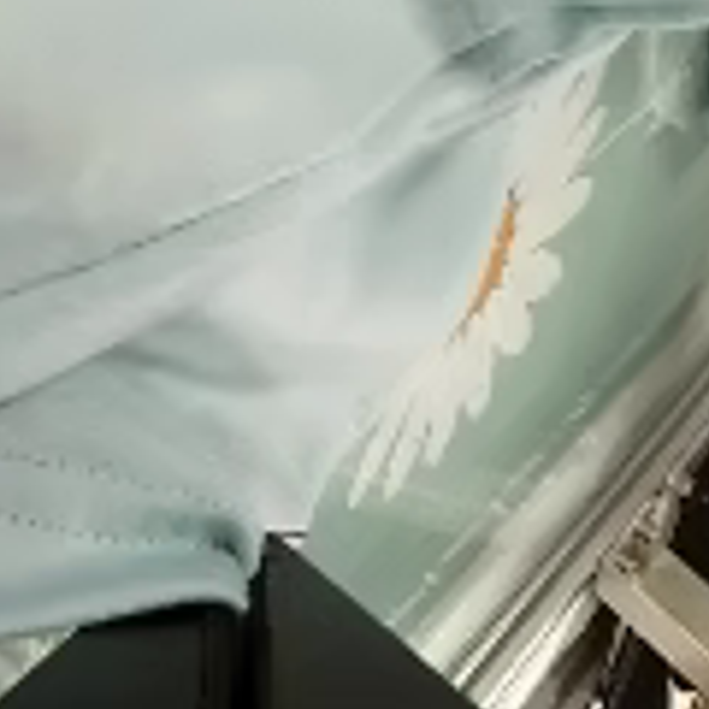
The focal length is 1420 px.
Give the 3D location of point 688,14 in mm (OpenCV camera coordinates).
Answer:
(53, -55, 233)

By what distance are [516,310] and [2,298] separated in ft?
0.663

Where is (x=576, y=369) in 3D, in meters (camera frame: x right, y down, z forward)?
(0.067, 0.005, 0.435)

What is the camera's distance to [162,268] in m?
0.205

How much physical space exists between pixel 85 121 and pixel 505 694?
35.3 cm

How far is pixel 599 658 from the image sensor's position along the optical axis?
58.6cm

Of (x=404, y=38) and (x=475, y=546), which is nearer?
(x=404, y=38)

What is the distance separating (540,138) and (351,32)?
11.3cm

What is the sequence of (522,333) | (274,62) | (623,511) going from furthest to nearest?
1. (623,511)
2. (522,333)
3. (274,62)

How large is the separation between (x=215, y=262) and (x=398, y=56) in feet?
0.167

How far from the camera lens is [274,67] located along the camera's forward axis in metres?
0.212

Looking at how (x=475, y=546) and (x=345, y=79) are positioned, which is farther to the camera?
(x=475, y=546)

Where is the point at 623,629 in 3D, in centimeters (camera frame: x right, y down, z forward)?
(11.0, 11.3, 58.9)

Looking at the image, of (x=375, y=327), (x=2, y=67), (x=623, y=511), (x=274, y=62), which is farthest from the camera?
(x=623, y=511)

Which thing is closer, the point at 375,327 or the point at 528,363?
the point at 375,327

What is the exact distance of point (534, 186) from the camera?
339 mm

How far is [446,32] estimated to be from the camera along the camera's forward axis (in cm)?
24.5

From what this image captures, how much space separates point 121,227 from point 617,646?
43.6 cm

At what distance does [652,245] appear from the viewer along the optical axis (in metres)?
0.446

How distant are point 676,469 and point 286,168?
0.358 meters

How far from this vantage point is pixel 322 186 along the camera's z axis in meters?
0.233

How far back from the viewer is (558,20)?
247mm

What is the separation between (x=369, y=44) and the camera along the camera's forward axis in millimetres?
229
